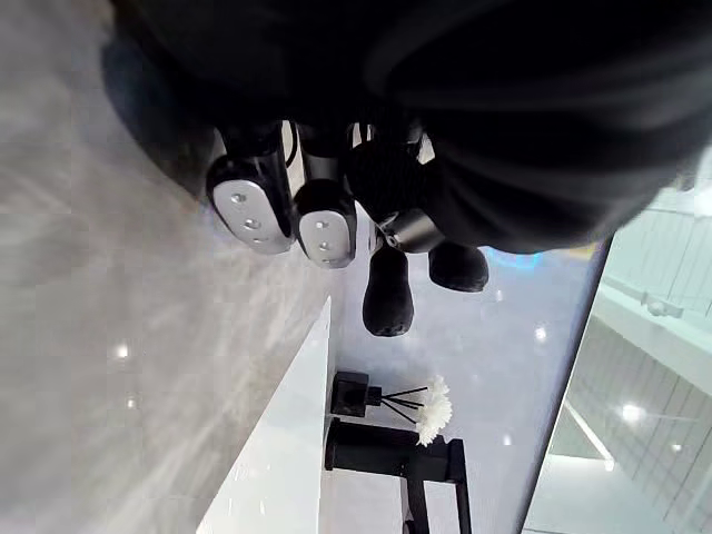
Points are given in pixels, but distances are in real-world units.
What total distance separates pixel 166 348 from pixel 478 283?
0.301 ft

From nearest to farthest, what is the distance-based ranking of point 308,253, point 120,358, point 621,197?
point 621,197 < point 120,358 < point 308,253

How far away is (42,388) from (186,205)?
53 millimetres

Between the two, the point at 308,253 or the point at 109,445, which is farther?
the point at 308,253

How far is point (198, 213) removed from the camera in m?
0.099

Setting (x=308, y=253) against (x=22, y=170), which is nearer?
(x=22, y=170)

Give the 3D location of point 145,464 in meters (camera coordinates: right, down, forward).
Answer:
(-0.061, 0.051, 0.094)

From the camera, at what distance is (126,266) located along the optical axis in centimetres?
7.6

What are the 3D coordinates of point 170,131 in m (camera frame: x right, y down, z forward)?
(-0.048, -0.037, 0.083)

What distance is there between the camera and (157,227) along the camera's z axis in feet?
0.276

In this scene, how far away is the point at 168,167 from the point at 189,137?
11 millimetres

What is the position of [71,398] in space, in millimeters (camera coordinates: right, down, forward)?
(-59, 24, 67)

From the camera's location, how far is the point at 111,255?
0.236 feet

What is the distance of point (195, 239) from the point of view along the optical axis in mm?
100

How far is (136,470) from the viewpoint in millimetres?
91

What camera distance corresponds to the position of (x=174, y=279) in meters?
0.094

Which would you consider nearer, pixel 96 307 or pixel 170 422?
pixel 96 307

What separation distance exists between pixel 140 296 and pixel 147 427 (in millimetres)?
39

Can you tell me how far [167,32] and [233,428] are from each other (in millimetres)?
147

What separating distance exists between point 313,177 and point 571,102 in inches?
2.89

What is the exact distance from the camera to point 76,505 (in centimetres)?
7.2

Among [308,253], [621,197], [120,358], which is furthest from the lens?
[308,253]

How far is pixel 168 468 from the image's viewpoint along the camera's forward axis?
0.348 ft
